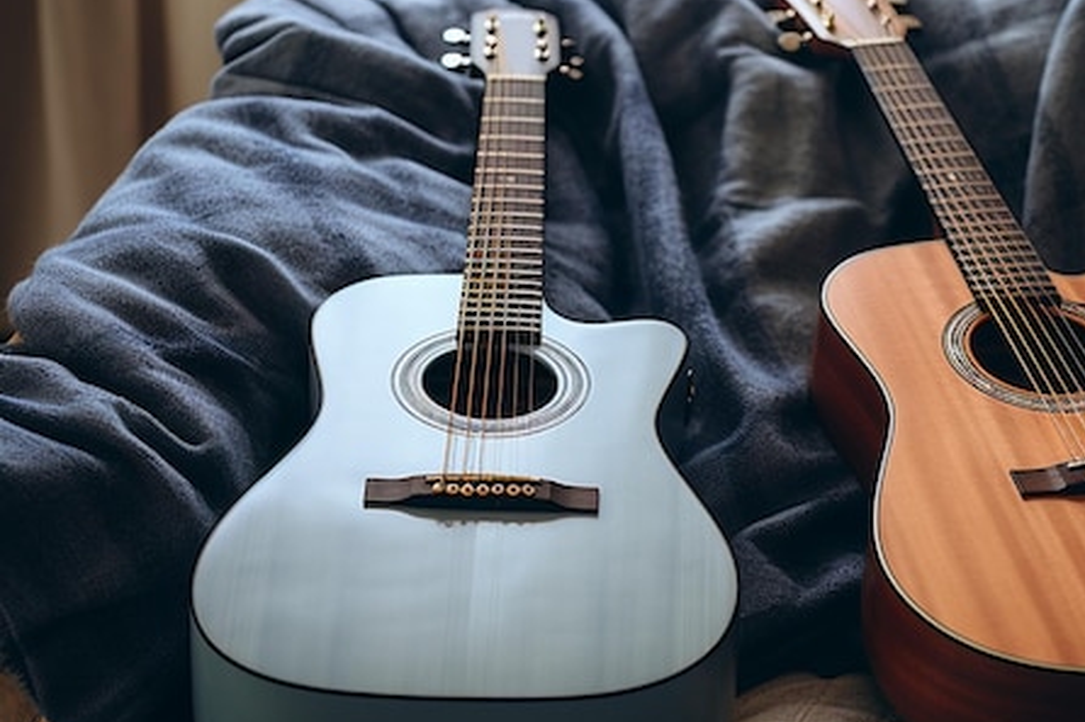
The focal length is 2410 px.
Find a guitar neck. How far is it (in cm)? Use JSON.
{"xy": [507, 215], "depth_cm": 179.1}
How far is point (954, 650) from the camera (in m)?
1.454
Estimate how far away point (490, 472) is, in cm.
154.7
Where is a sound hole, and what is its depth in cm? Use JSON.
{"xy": [1044, 358], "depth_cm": 167.9}
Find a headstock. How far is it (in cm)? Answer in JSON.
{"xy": [838, 8], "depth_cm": 198.8}
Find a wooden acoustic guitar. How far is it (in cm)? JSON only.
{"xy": [470, 536], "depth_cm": 150.0}
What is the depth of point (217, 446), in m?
1.570
